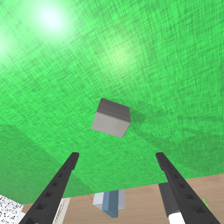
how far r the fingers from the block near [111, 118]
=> 5 cm
